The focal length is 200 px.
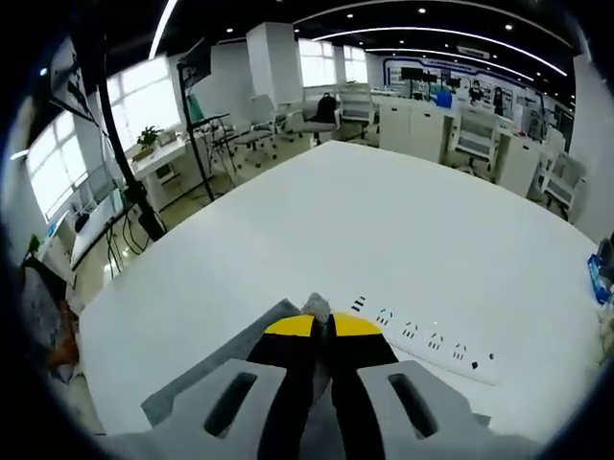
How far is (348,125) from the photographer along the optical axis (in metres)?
2.53

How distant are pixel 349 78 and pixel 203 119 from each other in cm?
540.9

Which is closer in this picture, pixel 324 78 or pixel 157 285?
pixel 157 285

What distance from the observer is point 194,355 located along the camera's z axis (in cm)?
21.4

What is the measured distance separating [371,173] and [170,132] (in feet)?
8.92

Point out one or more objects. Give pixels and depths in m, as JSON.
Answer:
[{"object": "grey towel", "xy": [315, 307], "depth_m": 0.121}, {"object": "white power strip", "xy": [432, 342], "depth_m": 0.205}]

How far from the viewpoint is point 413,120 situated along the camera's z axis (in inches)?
76.10

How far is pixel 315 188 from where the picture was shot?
537mm

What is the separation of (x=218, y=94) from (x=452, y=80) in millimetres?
5507

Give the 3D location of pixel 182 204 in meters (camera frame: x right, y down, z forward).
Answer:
(-1.720, -0.254, 2.180)

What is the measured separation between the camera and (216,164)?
2.90 metres

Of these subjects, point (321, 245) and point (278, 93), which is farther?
point (278, 93)

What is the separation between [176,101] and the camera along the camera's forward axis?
2777 millimetres

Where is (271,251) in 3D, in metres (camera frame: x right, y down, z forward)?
(-0.084, 0.051, 0.372)

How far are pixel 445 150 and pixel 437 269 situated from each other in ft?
8.18

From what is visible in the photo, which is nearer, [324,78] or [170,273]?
[170,273]

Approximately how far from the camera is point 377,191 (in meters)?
0.50

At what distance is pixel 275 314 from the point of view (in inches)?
10.60
